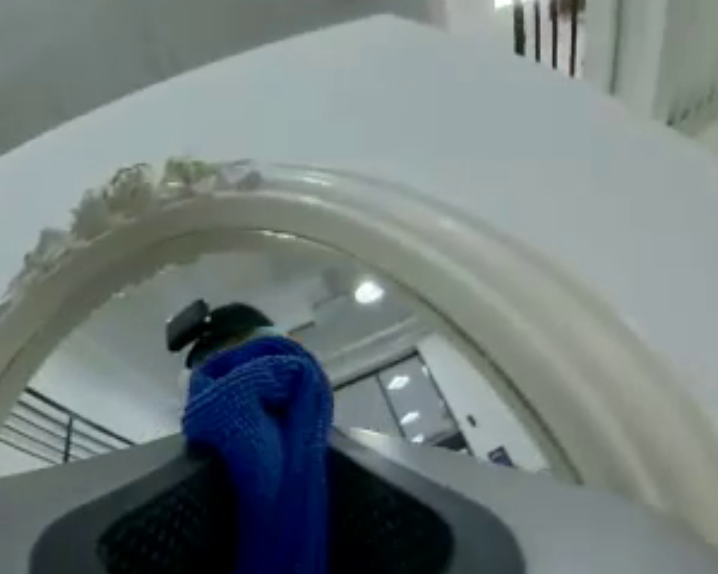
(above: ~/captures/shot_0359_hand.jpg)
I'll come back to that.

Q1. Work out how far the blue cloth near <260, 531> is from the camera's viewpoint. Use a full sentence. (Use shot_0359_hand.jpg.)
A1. The blue cloth near <260, 531> has a depth from the camera of 8.6 centimeters.

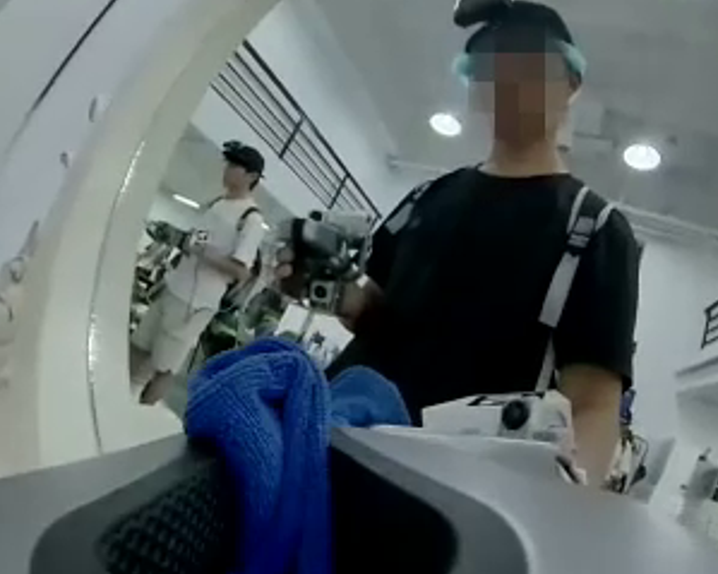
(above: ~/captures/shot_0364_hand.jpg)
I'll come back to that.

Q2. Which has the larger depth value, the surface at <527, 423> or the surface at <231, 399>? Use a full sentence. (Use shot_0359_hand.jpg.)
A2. Measured from the camera, the farther of the surface at <527, 423> and the surface at <231, 399> is the surface at <527, 423>.

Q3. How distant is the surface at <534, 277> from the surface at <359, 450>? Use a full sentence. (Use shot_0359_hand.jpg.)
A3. From the surface at <359, 450> to the surface at <534, 277> it is 11.9 centimeters.

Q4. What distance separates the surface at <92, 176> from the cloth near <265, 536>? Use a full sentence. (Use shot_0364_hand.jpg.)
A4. The cloth near <265, 536> lies at a distance from the surface at <92, 176> of about 26.6 centimeters.

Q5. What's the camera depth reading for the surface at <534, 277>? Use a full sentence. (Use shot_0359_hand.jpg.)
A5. The camera sees the surface at <534, 277> at a depth of 16.8 centimeters.

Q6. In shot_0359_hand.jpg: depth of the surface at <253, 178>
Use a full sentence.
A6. The distance between the lens and the surface at <253, 178> is 26.5 centimeters.

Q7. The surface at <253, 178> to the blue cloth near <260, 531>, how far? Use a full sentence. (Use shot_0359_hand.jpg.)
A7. The blue cloth near <260, 531> lies at a distance from the surface at <253, 178> of about 24.1 centimeters.

